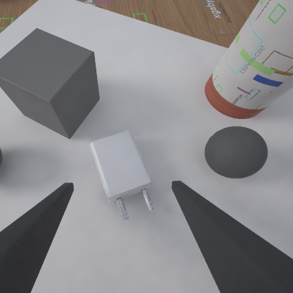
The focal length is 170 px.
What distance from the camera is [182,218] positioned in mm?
130

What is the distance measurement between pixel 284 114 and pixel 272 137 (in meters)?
0.034

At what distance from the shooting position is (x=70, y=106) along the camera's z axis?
0.387ft

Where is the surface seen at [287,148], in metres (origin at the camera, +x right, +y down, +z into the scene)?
(0.122, 0.002, 0.174)

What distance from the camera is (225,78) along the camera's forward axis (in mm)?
158

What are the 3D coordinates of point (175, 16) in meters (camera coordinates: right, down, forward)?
(0.034, -0.169, 0.236)

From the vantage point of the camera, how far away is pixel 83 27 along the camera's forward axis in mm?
202

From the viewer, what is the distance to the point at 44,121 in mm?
129

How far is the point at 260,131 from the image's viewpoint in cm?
17.7

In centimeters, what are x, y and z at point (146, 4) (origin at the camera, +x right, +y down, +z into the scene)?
(-0.4, -19.3, 24.0)

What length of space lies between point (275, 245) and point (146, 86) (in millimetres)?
168

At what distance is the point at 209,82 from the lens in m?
0.181

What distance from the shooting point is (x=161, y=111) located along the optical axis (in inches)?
6.62

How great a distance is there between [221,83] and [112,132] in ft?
0.341

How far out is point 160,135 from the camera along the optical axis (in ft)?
0.514
